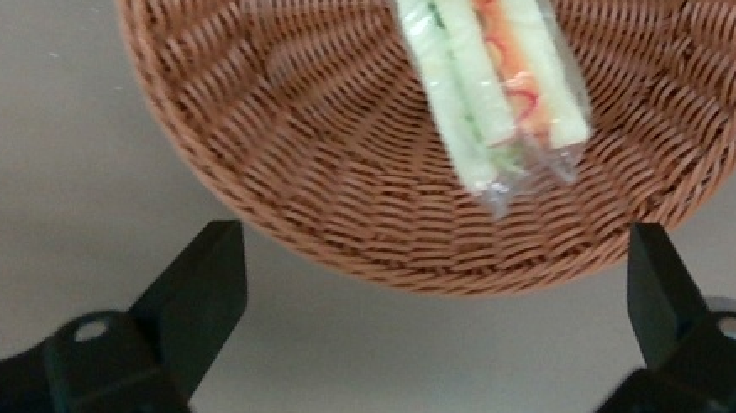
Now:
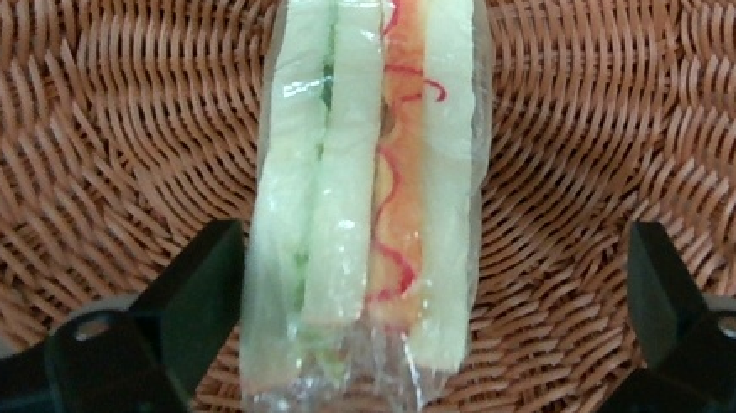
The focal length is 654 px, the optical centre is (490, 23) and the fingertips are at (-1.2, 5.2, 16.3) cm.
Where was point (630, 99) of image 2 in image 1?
[657, 0]
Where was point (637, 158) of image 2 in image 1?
[662, 44]
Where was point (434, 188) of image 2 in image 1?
[526, 44]
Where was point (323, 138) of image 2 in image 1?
[449, 46]
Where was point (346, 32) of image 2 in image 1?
out of view
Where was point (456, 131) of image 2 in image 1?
[525, 5]
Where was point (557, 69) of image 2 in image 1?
out of view
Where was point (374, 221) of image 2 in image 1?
[501, 78]
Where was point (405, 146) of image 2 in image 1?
[498, 28]
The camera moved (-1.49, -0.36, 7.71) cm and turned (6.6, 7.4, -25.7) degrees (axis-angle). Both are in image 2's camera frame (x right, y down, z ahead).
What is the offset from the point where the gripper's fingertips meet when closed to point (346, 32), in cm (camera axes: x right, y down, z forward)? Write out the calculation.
Same point in image 1: out of view, so can't triangulate
Depth ≈ 16.1 cm
Right of the camera = (x − centre x) × depth ÷ focal length = (346 − 490) × 16.1 ÷ 654 = -3.5 cm
Down from the camera = (y − centre y) × depth ÷ focal length = (32 − 23) × 16.1 ÷ 654 = 0.2 cm
Offset = (right, down, depth) − fingertips = (-3.5, 0.2, 16.1) − (-1.2, 5.2, 16.3) = (-2.3, -5.0, -0.2) cm
Is that point where the fingertips would close? no
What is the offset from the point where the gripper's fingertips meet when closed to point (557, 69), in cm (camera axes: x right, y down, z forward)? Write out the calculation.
Same point in image 1: out of view, so can't triangulate
Depth ≈ 23.8 cm
Right of the camera = (x − centre x) × depth ÷ focal length = (557 − 490) × 23.8 ÷ 654 = 2.4 cm
Down from the camera = (y − centre y) × depth ÷ focal length = (69 − 23) × 23.8 ÷ 654 = 1.7 cm
Offset = (right, down, depth) − fingertips = (2.4, 1.7, 23.8) − (-1.2, 5.2, 16.3) = (3.6, -3.5, 7.5) cm
Is that point where the fingertips would close? no
